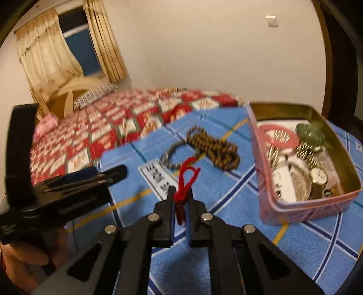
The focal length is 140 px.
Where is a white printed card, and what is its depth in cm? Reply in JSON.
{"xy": [157, 177], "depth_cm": 20.2}
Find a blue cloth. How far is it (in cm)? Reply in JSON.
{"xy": [227, 193], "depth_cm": 15.5}
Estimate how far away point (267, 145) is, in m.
0.171
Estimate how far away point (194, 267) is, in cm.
9.7
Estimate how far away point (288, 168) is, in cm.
14.6
